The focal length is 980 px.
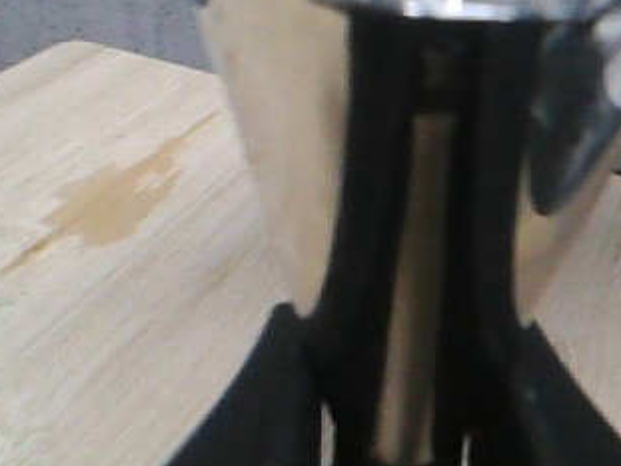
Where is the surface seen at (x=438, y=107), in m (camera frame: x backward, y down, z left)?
(-0.068, -0.009, -0.009)

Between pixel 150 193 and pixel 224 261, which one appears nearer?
pixel 224 261

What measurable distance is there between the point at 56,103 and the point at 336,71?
247 millimetres

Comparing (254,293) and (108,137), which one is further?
(108,137)

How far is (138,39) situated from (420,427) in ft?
1.046

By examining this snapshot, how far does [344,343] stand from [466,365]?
0.035 ft

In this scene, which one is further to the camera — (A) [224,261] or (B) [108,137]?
(B) [108,137]

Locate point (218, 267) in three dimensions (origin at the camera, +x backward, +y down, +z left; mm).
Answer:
(-236, 8, 21)

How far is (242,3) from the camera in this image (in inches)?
2.96

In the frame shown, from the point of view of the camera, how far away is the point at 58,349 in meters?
0.214

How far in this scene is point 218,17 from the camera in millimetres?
81

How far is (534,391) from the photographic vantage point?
0.087 meters

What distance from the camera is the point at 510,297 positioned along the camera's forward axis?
85 millimetres

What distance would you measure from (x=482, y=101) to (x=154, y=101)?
0.808 ft

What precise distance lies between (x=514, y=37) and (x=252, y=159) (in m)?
0.031

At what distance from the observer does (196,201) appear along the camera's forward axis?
0.259m

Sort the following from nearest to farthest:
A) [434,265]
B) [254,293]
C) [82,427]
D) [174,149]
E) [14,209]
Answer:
[434,265]
[82,427]
[254,293]
[14,209]
[174,149]

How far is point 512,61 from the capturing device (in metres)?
0.066

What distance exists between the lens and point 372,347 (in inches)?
3.37

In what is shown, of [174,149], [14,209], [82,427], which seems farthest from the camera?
[174,149]

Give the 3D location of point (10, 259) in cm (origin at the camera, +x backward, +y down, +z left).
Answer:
(-23.8, 0.5, 6.8)

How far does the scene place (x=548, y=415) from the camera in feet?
0.273

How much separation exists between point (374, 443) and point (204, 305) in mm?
140
